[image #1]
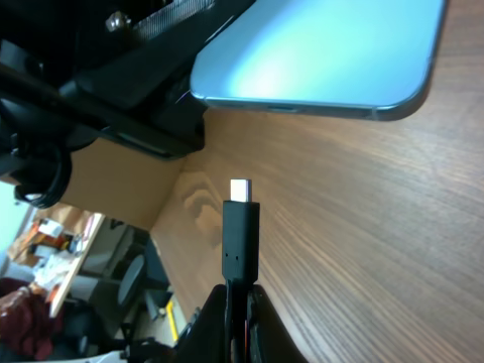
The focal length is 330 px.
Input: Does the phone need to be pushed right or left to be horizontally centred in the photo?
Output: left
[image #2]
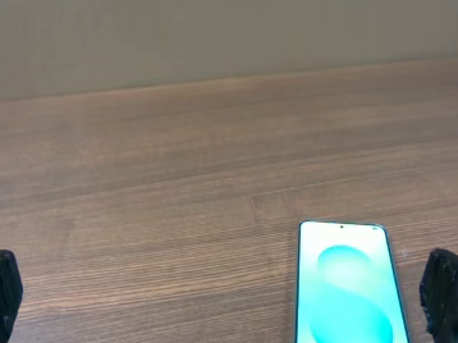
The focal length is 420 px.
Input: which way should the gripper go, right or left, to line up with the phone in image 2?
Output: right
